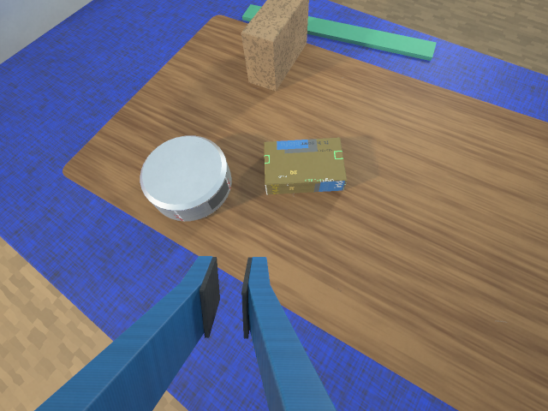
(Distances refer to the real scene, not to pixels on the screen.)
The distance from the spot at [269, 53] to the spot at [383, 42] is 17 cm.
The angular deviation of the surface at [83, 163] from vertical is 90 degrees.
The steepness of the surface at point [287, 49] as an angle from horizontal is 90 degrees.
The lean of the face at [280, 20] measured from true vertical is 90 degrees.
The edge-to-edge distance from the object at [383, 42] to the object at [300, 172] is 17 cm.
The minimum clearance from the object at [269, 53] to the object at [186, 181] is 11 cm.
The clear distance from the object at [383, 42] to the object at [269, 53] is 2 cm.
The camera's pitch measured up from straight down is 25 degrees.
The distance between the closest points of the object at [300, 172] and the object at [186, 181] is 4 cm.
